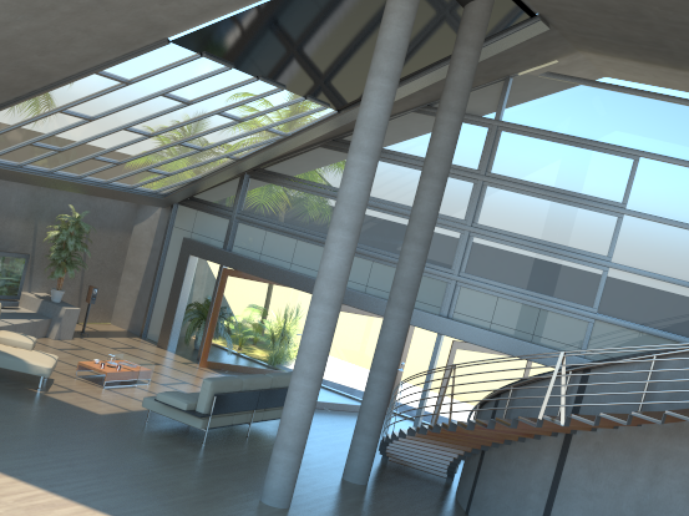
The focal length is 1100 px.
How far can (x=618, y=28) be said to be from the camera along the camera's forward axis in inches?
623

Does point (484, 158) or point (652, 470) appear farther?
point (484, 158)

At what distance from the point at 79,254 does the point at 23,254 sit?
1.07 metres

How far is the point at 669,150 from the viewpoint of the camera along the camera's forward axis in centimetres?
1793

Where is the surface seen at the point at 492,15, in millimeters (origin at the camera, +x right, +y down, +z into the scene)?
(2096, -3423, 15778)

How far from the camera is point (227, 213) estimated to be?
21799mm

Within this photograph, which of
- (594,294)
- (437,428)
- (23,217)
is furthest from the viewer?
(23,217)

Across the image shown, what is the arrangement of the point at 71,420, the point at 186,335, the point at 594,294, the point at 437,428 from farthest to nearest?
the point at 186,335 > the point at 594,294 > the point at 71,420 > the point at 437,428

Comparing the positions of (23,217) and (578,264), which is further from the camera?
(23,217)

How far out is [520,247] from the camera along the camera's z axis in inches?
737

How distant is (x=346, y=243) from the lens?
13.2 meters

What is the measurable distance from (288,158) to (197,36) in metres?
6.84

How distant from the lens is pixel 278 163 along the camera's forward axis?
21.3m

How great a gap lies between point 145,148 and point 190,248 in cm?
362

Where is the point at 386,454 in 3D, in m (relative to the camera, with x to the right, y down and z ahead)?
(0.66, 3.05, 17.05)

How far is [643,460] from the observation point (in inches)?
507

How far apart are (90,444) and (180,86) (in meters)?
5.32

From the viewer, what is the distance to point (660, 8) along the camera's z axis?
46.0 feet

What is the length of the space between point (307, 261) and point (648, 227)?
626 cm

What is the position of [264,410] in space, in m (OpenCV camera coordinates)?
(-1.24, 2.37, 17.04)

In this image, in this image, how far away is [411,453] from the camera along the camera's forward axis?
16.3m

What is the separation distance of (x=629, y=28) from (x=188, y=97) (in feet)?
21.2

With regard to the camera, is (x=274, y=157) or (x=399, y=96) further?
(x=274, y=157)
